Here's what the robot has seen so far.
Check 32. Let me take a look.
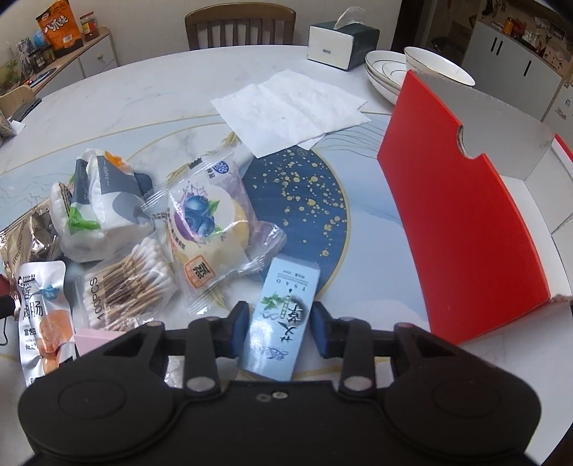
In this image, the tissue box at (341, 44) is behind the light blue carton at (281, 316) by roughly 21.9 cm.
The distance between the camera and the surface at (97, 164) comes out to 18.2 cm.
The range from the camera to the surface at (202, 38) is 85.3 cm.
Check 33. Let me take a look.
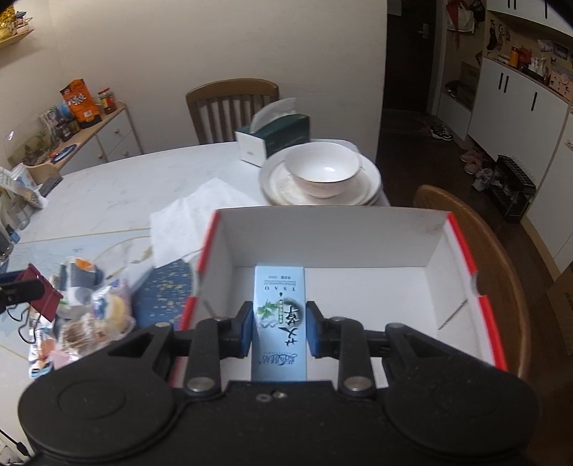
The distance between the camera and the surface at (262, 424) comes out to 4.5 cm.
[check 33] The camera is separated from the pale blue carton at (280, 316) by 13.2 cm.
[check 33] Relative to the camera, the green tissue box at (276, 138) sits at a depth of 50.5 cm.
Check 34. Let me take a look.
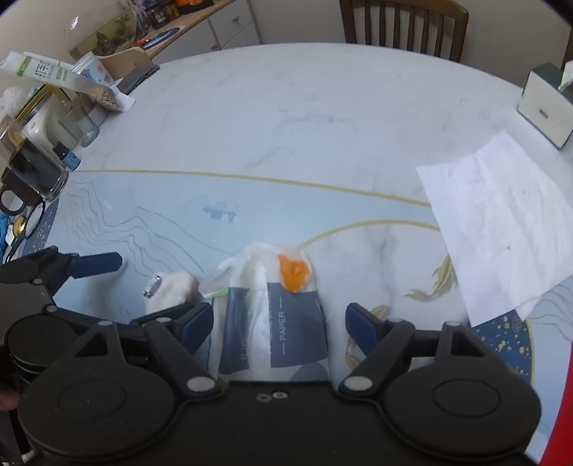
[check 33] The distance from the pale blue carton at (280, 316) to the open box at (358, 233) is 20.6 cm.
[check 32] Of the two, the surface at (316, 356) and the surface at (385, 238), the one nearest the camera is the surface at (316, 356).
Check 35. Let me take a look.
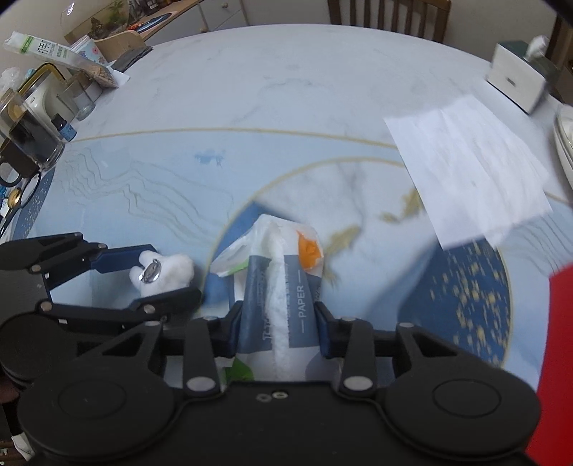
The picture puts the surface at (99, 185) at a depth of 27.3 cm.
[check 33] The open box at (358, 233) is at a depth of 30.9 cm.
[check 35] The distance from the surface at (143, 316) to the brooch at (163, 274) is 4.7 cm.
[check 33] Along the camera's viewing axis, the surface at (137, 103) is 108.5 cm out.
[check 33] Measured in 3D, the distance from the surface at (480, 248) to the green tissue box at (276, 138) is 43.3 cm.
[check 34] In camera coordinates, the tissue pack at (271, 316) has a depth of 13.9 cm.
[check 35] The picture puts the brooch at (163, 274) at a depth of 17.2 cm.
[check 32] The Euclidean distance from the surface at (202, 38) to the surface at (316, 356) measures 123.4 cm.
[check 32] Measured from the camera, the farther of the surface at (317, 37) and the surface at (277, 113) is the surface at (317, 37).
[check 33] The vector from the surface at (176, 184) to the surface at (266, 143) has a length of 21.4 cm.
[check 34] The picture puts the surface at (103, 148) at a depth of 35.2 cm.
